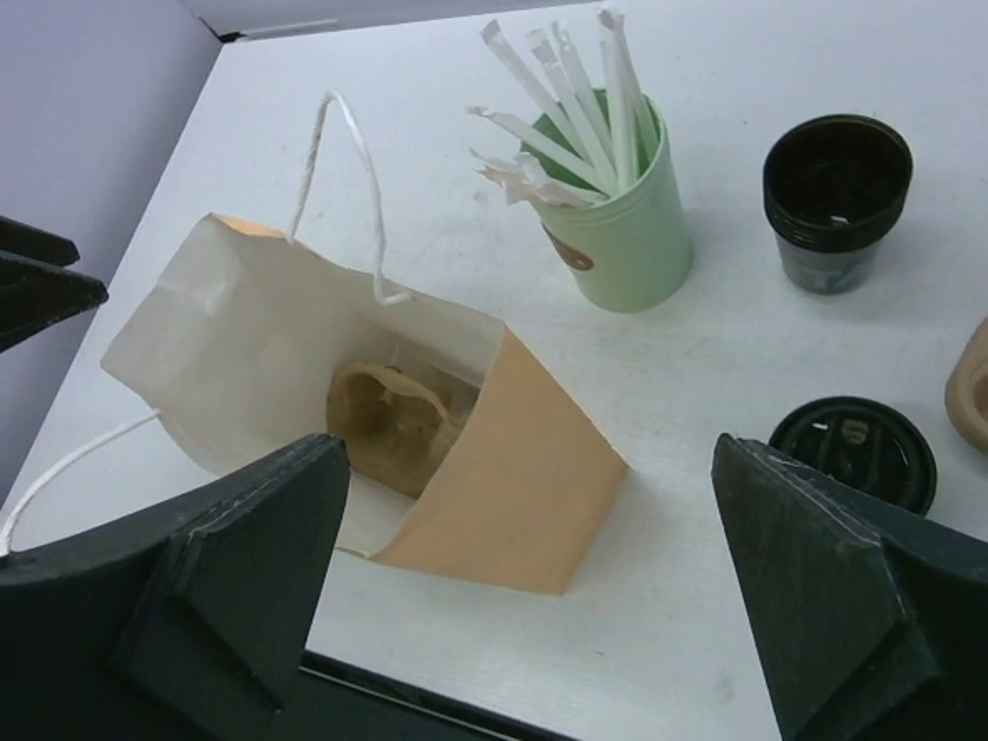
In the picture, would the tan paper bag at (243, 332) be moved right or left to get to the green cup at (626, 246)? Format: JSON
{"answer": "right"}

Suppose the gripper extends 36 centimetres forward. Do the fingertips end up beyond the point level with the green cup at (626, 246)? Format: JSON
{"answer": true}

